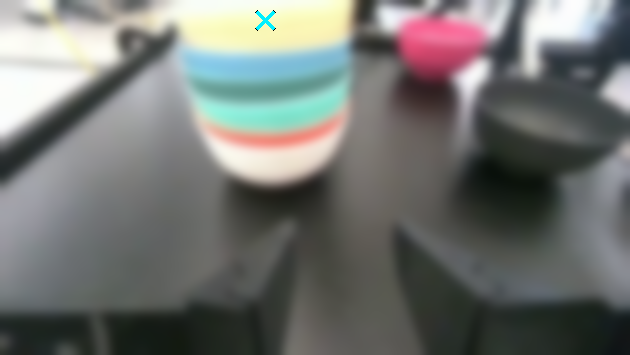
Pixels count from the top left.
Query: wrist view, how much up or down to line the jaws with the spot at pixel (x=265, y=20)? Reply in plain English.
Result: It's 8.3 centimeters up.
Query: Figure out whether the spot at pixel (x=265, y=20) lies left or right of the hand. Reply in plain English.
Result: From what I can see, left.
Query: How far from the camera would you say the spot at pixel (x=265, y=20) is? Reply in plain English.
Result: Approximately 20.4 centimeters.
